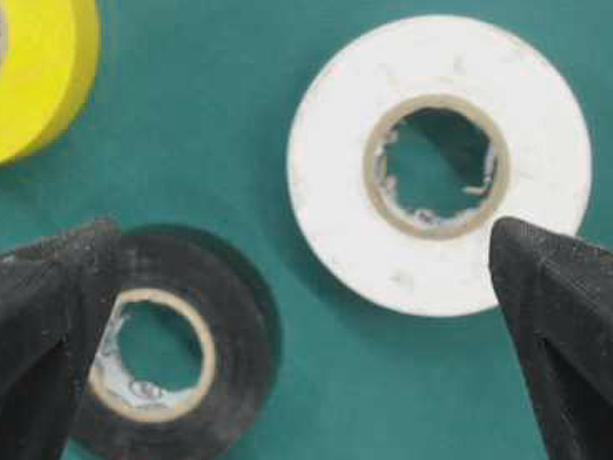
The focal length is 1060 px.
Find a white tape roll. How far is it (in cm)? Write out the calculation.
Location: (419, 263)
Endpoints: (325, 264), (544, 60)
Span in pixels = √((544 - 325)² + (264 - 60)²) = 299 px
Real span ≈ 7.4 cm
Depth = focal length × real span / span in pixels = 1060 × 7.4 / 299 = 26.2 cm
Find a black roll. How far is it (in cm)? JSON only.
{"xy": [183, 263], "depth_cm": 28.0}
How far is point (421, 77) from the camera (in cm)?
26.2
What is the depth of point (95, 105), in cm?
29.9
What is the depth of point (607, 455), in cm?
12.9
